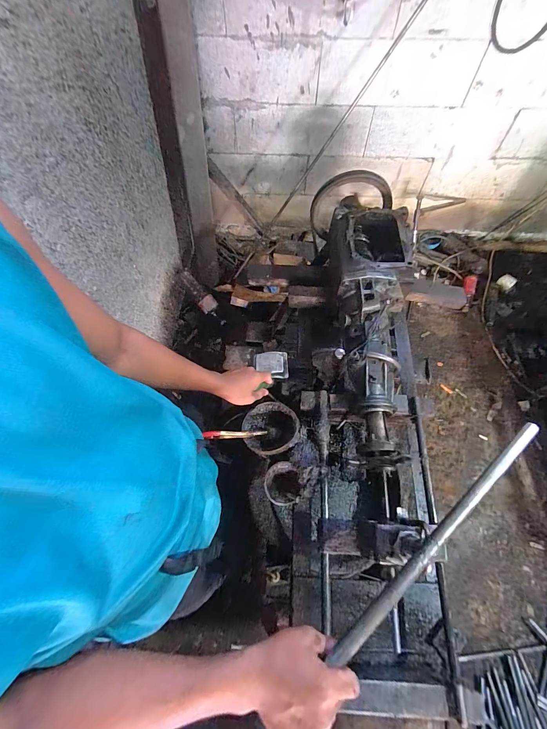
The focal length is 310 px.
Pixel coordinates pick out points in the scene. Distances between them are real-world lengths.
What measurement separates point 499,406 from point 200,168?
1.714m

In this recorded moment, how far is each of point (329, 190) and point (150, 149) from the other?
0.825 m

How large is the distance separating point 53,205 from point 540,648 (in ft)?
6.559

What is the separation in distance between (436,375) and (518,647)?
100.7 cm

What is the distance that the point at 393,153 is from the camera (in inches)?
56.44

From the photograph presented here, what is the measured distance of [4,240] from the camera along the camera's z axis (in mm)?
212

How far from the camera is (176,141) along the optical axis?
1.271 m

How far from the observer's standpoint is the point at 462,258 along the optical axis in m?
1.683

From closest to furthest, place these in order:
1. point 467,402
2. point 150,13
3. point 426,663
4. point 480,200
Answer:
point 426,663, point 150,13, point 467,402, point 480,200

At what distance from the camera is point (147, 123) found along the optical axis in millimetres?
1195

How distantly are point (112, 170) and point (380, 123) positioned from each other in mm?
1123

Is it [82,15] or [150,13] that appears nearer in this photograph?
[82,15]

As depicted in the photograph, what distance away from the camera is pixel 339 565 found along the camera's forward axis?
61.3 centimetres

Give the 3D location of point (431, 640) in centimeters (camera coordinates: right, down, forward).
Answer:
(28.2, 49.4, 55.0)

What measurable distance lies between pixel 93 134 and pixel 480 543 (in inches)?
75.32

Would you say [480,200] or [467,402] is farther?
[480,200]

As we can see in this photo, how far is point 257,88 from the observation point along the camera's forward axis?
1278mm

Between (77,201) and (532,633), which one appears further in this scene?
(532,633)

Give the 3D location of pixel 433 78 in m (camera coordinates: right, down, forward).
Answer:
(0.625, -1.120, 1.202)

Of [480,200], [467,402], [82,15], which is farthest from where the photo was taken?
[480,200]

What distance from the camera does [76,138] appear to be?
81.4 cm

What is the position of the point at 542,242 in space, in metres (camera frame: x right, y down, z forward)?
(1.513, -0.686, 1.730)

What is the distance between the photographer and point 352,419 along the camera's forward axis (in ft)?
2.484
